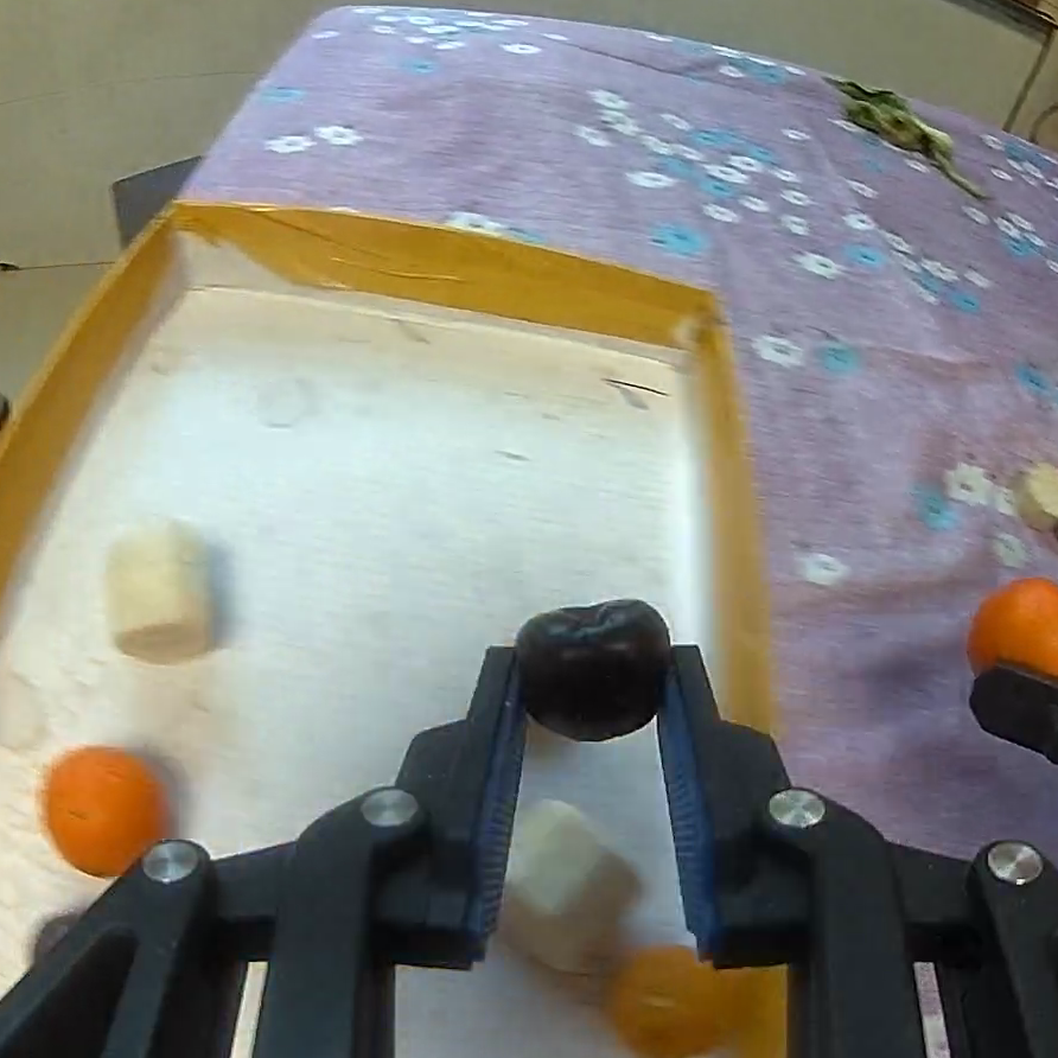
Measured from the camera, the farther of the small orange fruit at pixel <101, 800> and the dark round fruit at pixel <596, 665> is the small orange fruit.
